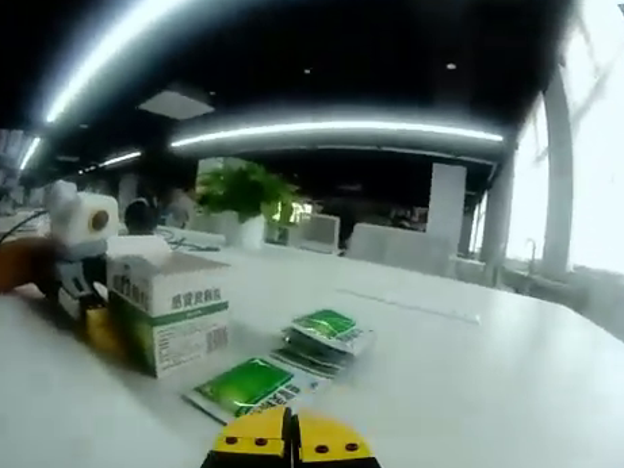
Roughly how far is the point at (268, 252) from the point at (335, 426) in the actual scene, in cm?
94.6 centimeters
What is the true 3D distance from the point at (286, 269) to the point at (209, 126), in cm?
423.3 centimeters
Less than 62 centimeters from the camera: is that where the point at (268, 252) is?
no
